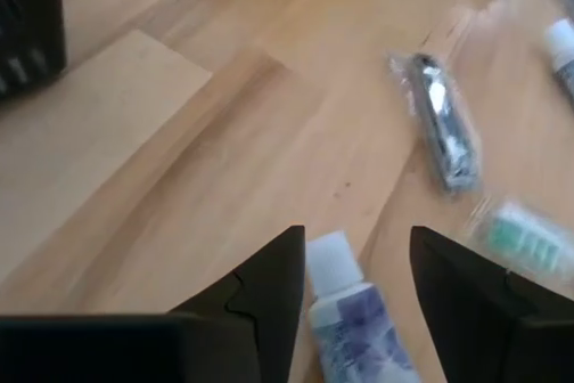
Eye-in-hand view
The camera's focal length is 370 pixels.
| claw alignment to the small white tube | left: 0.1 inches; down: 1.0 inches |
| distance camera to the small white tube | 4.6 inches |
